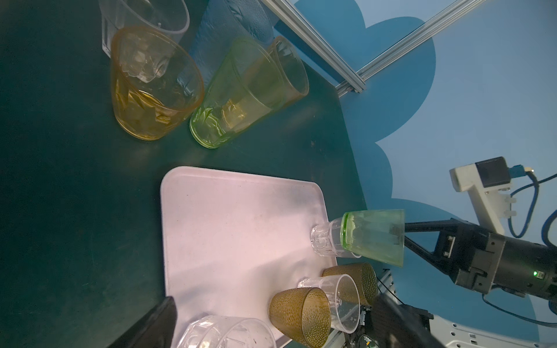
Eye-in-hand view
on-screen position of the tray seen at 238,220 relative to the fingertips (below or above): above
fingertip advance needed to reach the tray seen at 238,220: 20.2 cm
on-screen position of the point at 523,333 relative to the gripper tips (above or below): below
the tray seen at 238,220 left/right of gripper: left
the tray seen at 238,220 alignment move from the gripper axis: left 5.4 cm, then down 9.4 cm
